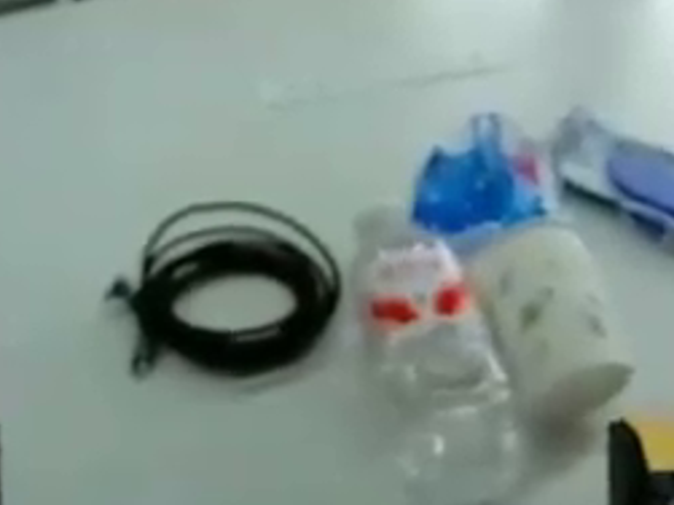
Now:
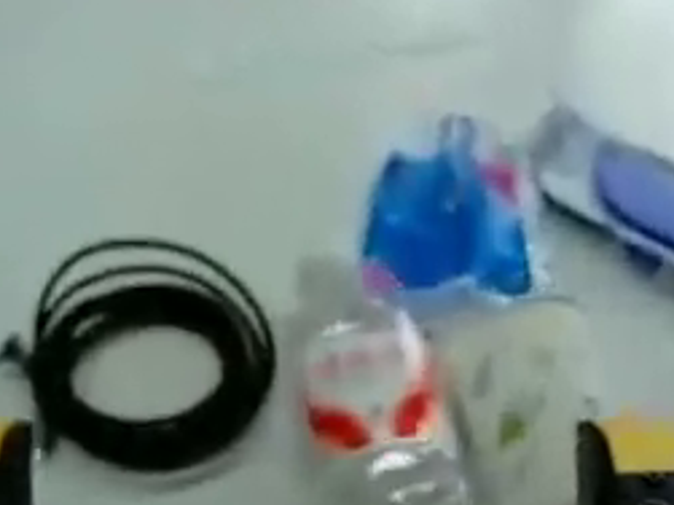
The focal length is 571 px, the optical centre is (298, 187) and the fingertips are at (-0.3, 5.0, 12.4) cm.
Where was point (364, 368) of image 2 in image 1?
[411, 270]
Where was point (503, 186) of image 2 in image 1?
[527, 171]
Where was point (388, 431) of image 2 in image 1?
[431, 310]
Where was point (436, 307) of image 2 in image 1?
[467, 243]
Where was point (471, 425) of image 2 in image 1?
[499, 319]
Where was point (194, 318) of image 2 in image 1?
[272, 267]
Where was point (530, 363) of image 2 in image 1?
[541, 271]
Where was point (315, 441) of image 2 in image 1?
[375, 329]
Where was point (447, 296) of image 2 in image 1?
[476, 236]
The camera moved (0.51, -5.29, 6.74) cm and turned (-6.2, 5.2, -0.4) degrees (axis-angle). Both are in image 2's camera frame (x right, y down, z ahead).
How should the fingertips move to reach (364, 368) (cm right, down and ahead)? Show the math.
Same point in image 1: (411, 270)
Lens distortion: small
Without the rotation = (411, 270) rotated by (6.2, -5.2, 0.4) degrees = (357, 207)
Shift in y = 207 − 368 = -161 px
Pixels from centre = 207 − 187 = 20 px
Depth = (focal length × move down − pixels from centre × move ahead) ÷ shift = (571 × (-5.29) − 20 × 6.74) ÷ (-161) = (-3020.59 − 134.8) ÷ (-161) = -3155.39 ÷ (-161) = 19.6 cm
Right of the camera ≈ 2.4 cm
Down from the camera ≈ 6.5 cm
From the fingertips = (right, down, depth) − fingertips = (2.4, 6.5, 19.6) − (-0.3, 5.0, 12.4) = (2.7, 1.5, 7.2) cm
Between the fingers? no
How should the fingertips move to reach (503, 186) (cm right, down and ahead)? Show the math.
Same point in image 1: (527, 171)
Lens distortion: small
Without the rotation = (527, 171) rotated by (6.2, -5.2, 0.4) degrees = (471, 112)
Shift in y = 112 − 186 = -74 px
Pixels from centre = 112 − 187 = -75 px
Depth = (focal length × move down − pixels from centre × move ahead) ÷ shift = (571 × (-5.29) − (-75) × 6.74) ÷ (-74) = (-3020.59 − (-505.5)) ÷ (-74) = -2515.09 ÷ (-74) = 34.0 cm
Right of the camera ≈ 12.7 cm
Down from the camera ≈ 0.0 cm
From the fingertips = (right, down, depth) − fingertips = (12.7, 0.0, 34.0) − (-0.3, 5.0, 12.4) = (13.0, -5.0, 21.6) cm
Between the fingers? no
